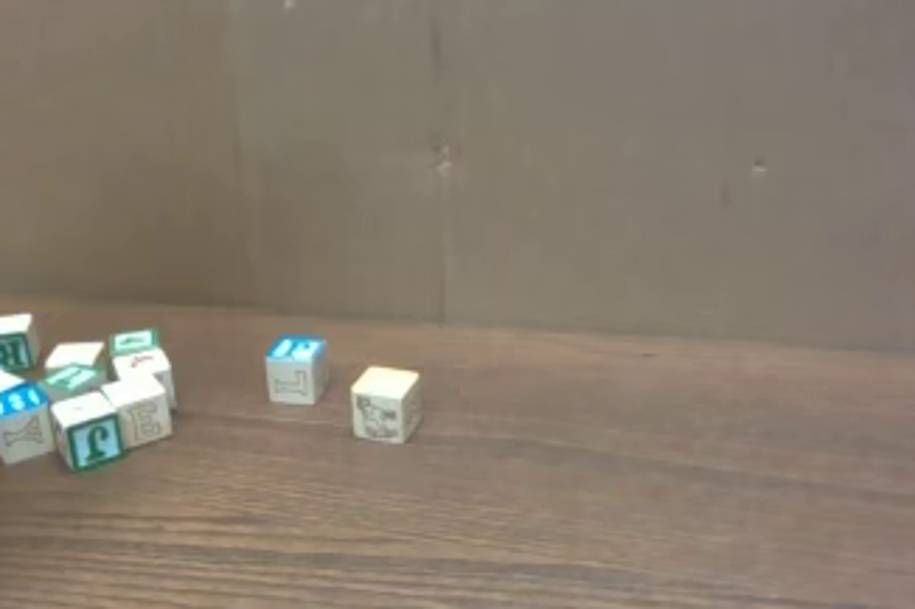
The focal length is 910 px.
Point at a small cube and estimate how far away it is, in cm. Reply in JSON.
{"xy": [385, 391], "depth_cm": 49.2}
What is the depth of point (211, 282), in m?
0.71
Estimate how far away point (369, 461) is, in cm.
48.8
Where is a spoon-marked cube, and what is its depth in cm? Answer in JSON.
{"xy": [298, 352], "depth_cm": 54.3}
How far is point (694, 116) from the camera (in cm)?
53.9
